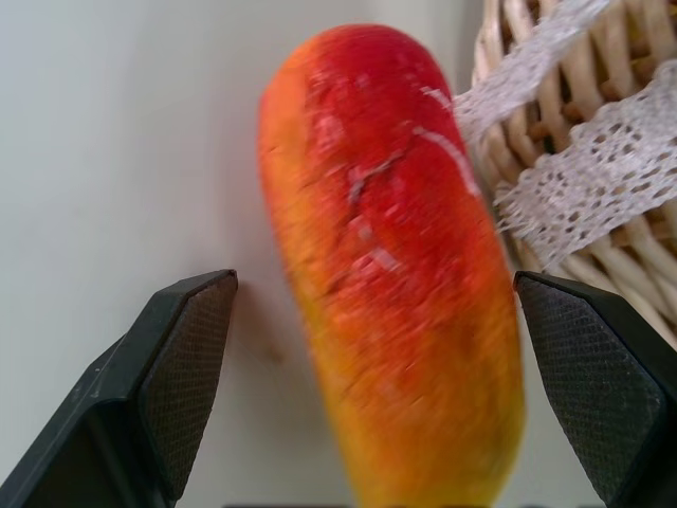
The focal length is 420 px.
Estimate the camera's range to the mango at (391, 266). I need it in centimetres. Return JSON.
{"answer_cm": 7.5}

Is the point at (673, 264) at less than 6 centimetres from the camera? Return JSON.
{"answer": false}

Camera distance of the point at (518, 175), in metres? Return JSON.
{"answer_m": 0.124}

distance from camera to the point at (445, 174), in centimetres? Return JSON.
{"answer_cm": 8.4}

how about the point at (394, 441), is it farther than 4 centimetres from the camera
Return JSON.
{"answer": true}

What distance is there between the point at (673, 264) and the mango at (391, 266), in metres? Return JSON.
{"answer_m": 0.090}

